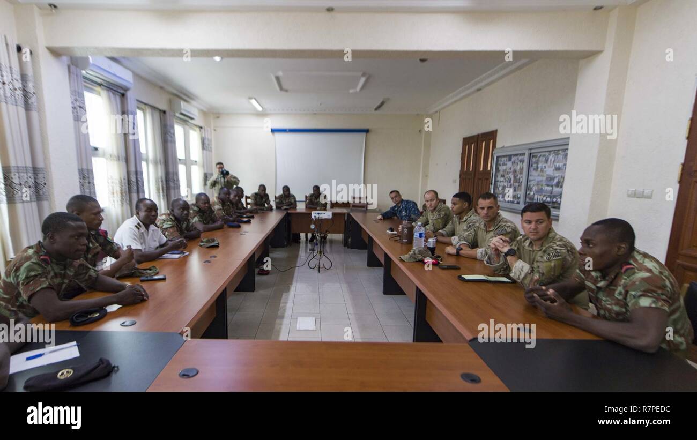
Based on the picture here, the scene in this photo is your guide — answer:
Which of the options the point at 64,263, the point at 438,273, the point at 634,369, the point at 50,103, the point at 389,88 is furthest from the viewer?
the point at 389,88

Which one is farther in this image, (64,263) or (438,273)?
(438,273)

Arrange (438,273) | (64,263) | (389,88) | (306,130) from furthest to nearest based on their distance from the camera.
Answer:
(306,130)
(389,88)
(438,273)
(64,263)

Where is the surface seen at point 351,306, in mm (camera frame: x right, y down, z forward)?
(33, 965, 3268)

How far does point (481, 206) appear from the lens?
8.90ft

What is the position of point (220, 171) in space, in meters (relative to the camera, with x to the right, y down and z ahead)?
(-3.12, -1.18, 7.10)

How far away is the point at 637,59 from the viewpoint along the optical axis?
8.59 ft

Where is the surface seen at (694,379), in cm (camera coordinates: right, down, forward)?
(119, 55, 101)

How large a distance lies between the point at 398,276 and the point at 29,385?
2.79 m

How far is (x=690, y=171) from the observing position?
87.0 inches

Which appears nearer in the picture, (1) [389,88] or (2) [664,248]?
(2) [664,248]

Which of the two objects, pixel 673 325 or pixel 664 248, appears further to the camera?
pixel 664 248

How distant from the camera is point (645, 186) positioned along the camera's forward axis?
2.52 m

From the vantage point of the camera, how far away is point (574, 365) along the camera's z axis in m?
1.09

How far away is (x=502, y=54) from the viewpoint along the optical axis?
2912 mm

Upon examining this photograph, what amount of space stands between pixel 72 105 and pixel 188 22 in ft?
6.14

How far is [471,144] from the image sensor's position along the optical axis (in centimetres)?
581

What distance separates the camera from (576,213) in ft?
9.73

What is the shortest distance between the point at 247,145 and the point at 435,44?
21.4ft

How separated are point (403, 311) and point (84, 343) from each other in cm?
267

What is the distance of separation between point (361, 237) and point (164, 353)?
4.79 meters

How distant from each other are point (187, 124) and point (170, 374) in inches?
287

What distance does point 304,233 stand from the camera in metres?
7.09
